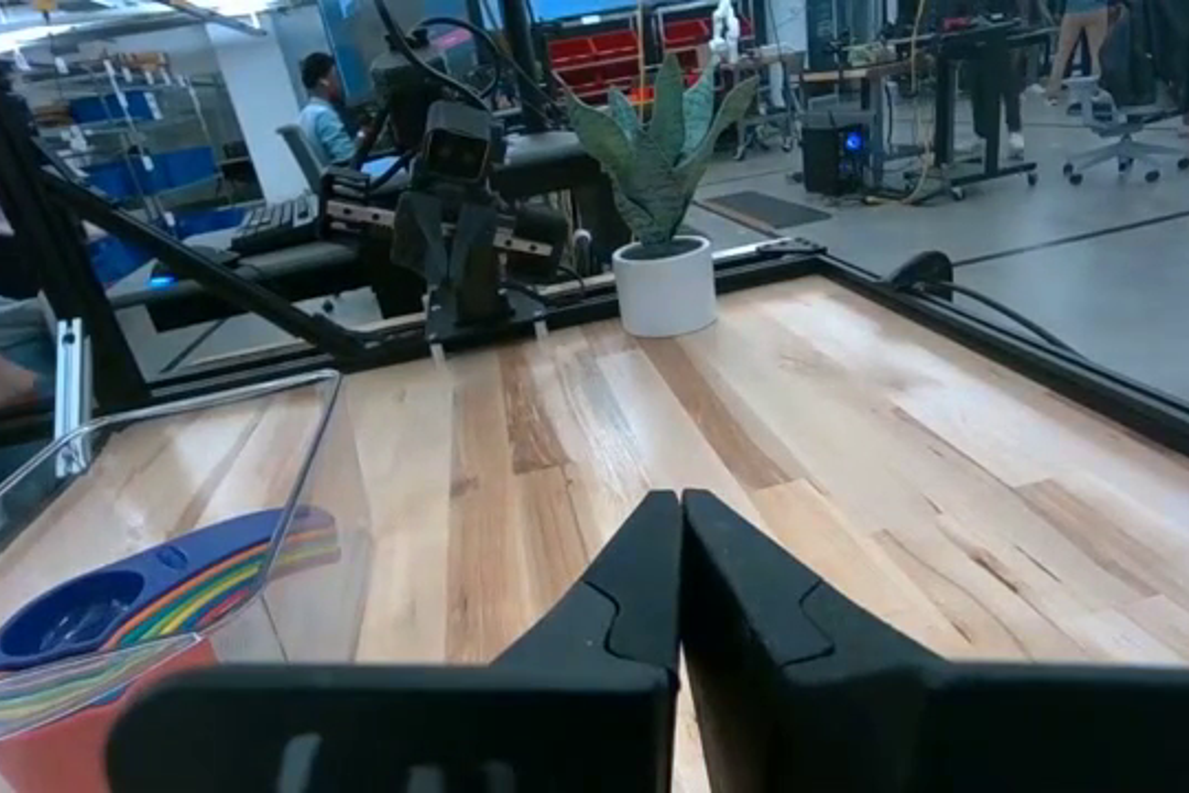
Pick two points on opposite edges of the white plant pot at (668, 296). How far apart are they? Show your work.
Physical size ~ 9.3 cm
Edges: (617, 294), (712, 281)
Size in pixels = sqrt((712 - 617)**2 + (294 - 281)**2) = 96 px
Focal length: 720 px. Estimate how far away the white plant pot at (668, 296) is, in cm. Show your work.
Depth = focal length * physical size / size in pixels = 720 * 9.3 / 96 = 69.8 cm
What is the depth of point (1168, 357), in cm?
251.5
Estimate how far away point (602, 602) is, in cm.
7.0
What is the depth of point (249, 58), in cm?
425.3
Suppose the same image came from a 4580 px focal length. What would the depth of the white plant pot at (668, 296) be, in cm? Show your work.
Depth = focal length * physical size / size in pixels = 4580 * 9.3 / 96 = 443.7 cm
